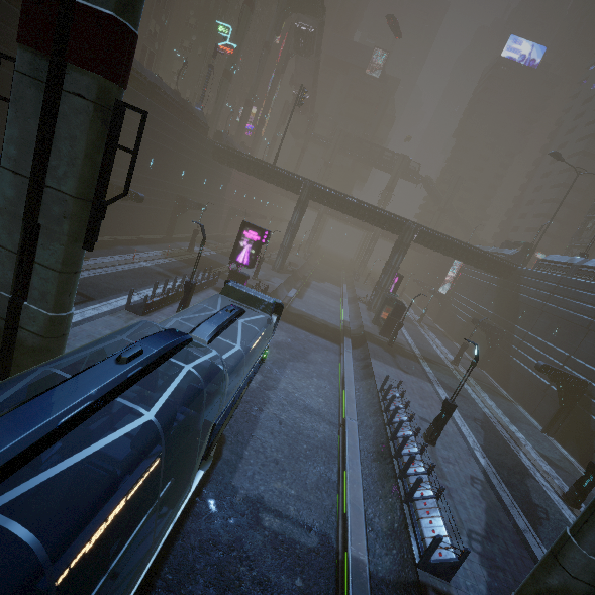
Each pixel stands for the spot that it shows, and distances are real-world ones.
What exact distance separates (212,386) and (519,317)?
118 ft

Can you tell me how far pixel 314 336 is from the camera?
28.2m

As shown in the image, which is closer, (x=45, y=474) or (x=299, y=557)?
(x=45, y=474)

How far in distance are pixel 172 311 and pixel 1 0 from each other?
16.5 m

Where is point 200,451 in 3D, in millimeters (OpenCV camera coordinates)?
(-2110, 3330, 6983)

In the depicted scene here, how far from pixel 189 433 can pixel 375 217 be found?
3677 cm

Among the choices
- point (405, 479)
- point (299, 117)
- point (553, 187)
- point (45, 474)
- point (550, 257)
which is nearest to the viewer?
point (45, 474)

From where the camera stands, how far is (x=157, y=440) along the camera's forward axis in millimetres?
5671

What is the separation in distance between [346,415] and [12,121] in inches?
645

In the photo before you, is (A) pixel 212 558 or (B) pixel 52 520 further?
(A) pixel 212 558

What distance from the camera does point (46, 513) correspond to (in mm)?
4469

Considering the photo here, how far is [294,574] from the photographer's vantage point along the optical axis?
29.9 ft

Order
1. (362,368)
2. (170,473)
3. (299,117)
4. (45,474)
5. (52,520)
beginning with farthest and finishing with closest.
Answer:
1. (299,117)
2. (362,368)
3. (170,473)
4. (52,520)
5. (45,474)

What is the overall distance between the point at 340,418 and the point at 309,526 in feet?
22.6

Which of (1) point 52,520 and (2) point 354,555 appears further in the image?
(2) point 354,555

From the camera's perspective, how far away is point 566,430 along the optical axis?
23.7 m

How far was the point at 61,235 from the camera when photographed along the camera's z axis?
7417mm

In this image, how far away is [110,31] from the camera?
6.33m

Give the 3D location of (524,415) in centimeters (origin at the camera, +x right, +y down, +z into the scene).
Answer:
(1869, 972, 2673)

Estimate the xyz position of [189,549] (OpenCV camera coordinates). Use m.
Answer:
(-2.92, 6.78, 8.66)

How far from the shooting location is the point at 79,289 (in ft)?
57.1

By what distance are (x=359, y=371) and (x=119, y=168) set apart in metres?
25.3

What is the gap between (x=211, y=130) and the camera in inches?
1845
